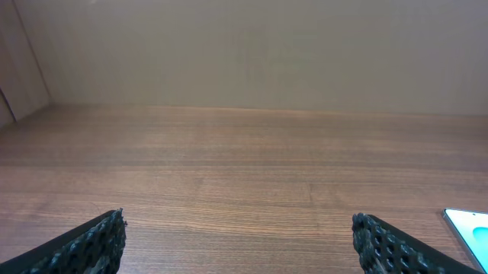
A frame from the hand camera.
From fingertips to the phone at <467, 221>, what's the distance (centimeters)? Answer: 36.0 cm
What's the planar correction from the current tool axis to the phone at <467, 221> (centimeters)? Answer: 28.1 cm right, then 15.9 cm down
